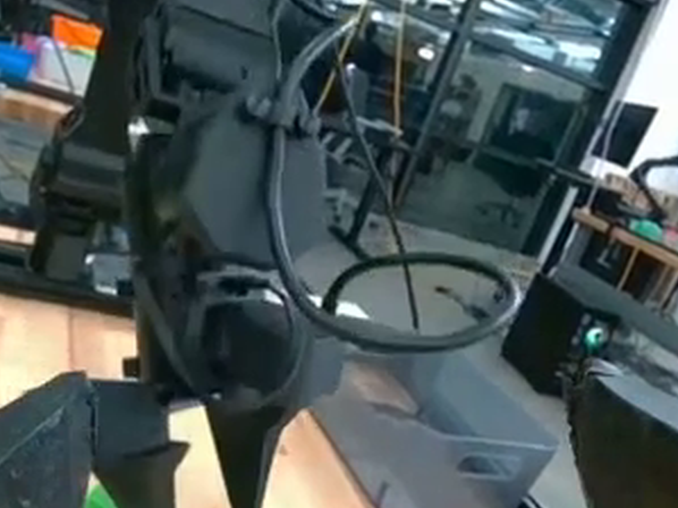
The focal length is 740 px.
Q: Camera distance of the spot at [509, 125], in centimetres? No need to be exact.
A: 578 cm
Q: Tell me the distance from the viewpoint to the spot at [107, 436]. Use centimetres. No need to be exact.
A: 30 cm
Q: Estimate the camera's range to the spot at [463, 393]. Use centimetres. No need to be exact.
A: 68 cm
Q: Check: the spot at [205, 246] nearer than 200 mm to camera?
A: no
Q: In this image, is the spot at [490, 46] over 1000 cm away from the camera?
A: no
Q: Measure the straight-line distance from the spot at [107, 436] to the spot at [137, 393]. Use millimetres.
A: 23 mm
